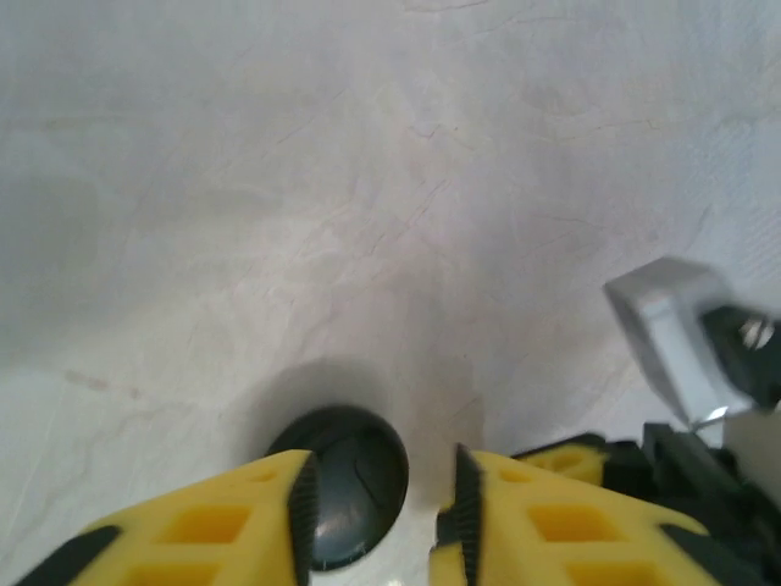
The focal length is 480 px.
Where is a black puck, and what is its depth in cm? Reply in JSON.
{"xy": [360, 470], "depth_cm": 14.0}
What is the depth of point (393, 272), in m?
0.163
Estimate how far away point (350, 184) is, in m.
0.149
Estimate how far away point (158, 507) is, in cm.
6.9
